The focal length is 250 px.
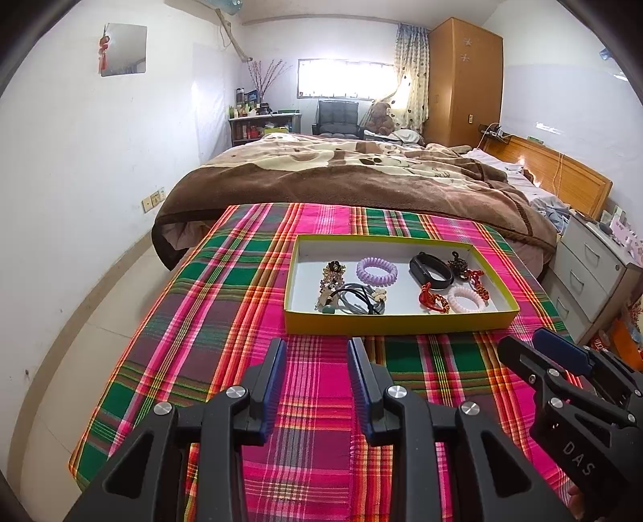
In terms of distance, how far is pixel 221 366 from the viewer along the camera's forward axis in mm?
210

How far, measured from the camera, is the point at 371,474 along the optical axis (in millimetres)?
138

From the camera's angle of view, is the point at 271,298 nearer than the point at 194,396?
No

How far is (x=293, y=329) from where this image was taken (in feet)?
0.784

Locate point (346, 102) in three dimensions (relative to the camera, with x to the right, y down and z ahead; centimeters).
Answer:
(31.3, -200.4, 223.9)

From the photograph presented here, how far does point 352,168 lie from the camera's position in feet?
2.937

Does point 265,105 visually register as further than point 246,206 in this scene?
Yes

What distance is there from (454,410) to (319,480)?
5.04 inches

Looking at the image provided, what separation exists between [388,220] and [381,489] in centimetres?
43.2

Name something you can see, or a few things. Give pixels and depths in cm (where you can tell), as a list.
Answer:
- purple coil hair tie (377,269)
- pink-white coil hair tie (466,299)
- brown blanket (362,177): 85.9 cm
- shallow yellow box (398,321): 22.7 cm
- plaid cloth (225,313): 26.2 cm
- black band (431,269)

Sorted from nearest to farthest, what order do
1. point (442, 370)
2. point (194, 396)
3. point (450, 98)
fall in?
1. point (194, 396)
2. point (442, 370)
3. point (450, 98)

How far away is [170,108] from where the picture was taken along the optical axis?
1253 millimetres

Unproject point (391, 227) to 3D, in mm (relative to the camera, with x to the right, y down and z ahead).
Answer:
(133, -98, 431)

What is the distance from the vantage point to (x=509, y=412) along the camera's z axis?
161 mm

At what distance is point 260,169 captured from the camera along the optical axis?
2.753 ft

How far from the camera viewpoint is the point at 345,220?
1.461 ft

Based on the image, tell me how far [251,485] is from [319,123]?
2975 millimetres

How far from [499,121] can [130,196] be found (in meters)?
3.043
